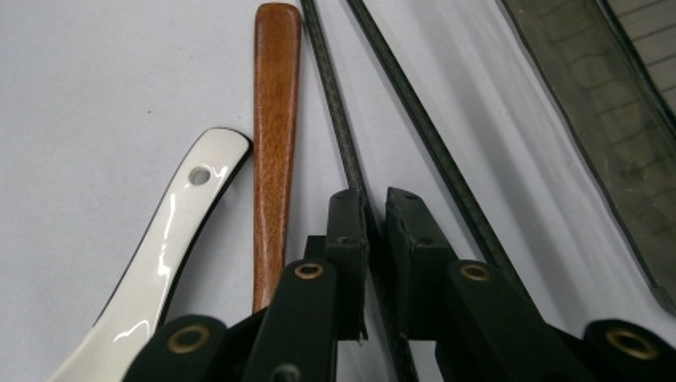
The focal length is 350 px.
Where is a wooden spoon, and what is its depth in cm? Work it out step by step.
Position in the image: (275, 120)
Edges: (254, 157), (292, 158)
Size in pixels = √((292 - 254)² + (158 - 157)²) = 38 px
True size ≈ 1.2 cm
Distance from the camera = focal length × true size / size in pixels = 350 × 1.2 / 38 = 11.1 cm
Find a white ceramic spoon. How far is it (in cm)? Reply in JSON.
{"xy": [176, 231], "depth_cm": 9.7}
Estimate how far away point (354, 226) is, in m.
0.077
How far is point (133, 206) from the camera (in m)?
0.110
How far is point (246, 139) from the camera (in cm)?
11.2
